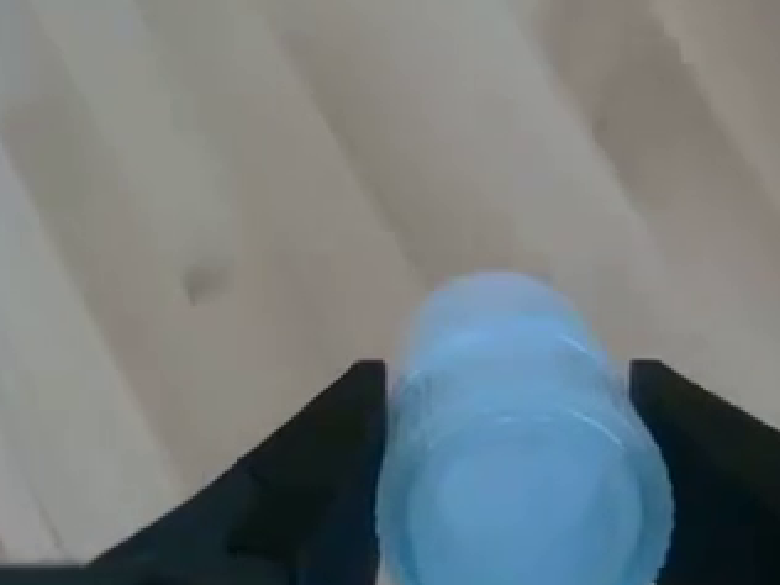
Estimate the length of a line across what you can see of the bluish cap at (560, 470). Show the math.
True size ≈ 2.9 cm
Edge pixels: (385, 449), (669, 483)
Apparent size = sqrt((669 - 385)^2 + (483 - 449)^2) = 286 px
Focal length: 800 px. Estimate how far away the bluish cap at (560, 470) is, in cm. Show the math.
Depth = focal length * true size / apparent size = 800 * 2.9 / 286 = 8.1 cm
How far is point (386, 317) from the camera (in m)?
0.343
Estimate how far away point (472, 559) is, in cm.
8.1
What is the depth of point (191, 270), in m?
0.361
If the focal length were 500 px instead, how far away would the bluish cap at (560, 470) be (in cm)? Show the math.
Depth = focal length * true size / apparent size = 500 * 2.9 / 286 = 5.1 cm
